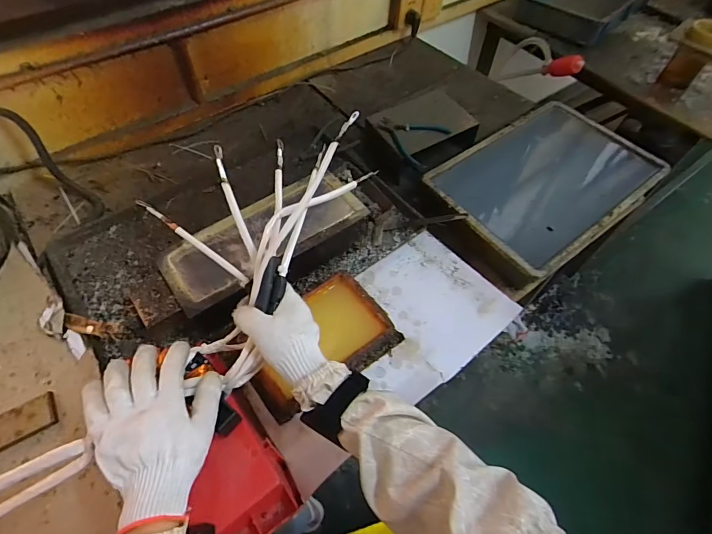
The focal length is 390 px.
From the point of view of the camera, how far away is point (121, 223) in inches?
30.81

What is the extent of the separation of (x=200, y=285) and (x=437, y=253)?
1.411ft

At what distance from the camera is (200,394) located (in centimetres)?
41.6

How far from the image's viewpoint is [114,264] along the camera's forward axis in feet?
2.391

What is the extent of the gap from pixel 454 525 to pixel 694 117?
4.212ft

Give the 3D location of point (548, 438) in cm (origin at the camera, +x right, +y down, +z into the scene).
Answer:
(81.2, 72.4, 165.2)

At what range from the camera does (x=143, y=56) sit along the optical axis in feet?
2.794

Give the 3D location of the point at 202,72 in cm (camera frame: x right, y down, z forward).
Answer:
(-36.7, -46.5, 93.6)

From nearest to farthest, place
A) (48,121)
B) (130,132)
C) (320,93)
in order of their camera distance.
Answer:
(48,121) < (130,132) < (320,93)

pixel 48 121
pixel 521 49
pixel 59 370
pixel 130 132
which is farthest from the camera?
pixel 521 49

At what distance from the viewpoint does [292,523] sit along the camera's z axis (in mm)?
927

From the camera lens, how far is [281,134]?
957mm

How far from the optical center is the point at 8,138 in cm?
83.6

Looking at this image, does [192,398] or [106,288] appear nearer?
[192,398]

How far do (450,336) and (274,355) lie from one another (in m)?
0.349

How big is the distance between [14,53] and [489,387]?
170.1 centimetres

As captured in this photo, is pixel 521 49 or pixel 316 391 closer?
pixel 316 391

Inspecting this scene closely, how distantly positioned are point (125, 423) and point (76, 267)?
1.554 feet

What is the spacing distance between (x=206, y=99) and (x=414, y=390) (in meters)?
0.851

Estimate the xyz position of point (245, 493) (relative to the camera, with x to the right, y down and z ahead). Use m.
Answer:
(-0.120, 0.247, 0.426)

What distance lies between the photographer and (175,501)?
35.3 cm

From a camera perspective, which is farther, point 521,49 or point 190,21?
point 521,49

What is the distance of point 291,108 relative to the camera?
1024 mm
